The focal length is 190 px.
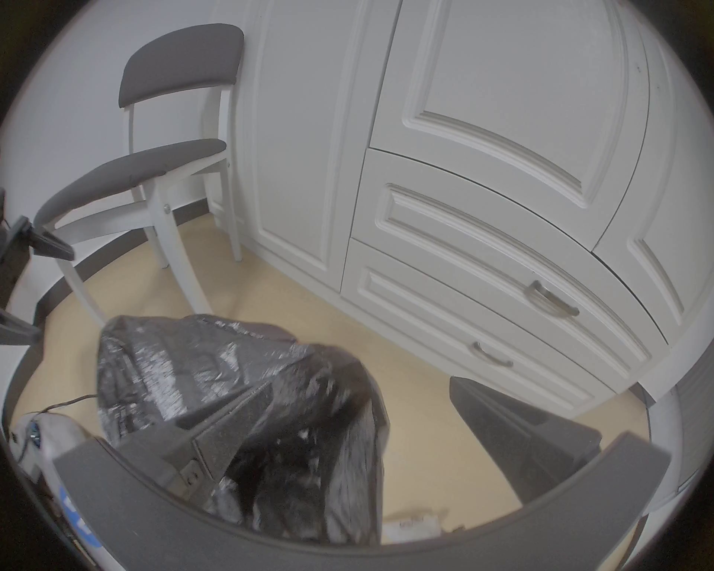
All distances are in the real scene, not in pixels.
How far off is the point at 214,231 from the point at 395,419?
105.0cm

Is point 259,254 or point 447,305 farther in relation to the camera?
point 259,254

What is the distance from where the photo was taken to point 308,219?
17.58 inches

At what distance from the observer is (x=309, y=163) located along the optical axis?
0.36m

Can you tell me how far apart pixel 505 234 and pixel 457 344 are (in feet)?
0.88

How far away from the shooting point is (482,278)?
296 mm

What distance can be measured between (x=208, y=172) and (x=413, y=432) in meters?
0.87

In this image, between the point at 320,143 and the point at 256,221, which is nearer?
the point at 320,143

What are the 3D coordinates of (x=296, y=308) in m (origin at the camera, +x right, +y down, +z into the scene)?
(-0.182, 0.067, 0.570)

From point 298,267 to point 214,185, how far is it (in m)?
0.54

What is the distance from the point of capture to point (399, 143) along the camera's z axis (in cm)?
25.6

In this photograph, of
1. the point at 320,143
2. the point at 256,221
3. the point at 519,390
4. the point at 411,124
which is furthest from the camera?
the point at 256,221

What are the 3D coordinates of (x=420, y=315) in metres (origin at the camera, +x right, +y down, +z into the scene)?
(0.142, 0.064, 0.416)

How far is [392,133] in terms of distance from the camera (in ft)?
0.82

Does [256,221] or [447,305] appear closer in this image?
[447,305]

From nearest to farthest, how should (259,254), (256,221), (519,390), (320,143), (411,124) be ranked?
1. (411,124)
2. (320,143)
3. (519,390)
4. (256,221)
5. (259,254)

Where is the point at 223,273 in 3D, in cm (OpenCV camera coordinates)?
(-48.7, -4.8, 61.7)

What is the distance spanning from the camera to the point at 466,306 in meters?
0.34

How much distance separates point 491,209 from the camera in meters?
0.24

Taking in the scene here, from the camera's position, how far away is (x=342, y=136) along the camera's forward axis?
0.29 meters

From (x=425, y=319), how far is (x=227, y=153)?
68.3cm

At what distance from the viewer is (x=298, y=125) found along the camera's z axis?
0.32 meters

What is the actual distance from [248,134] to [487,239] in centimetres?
61.2
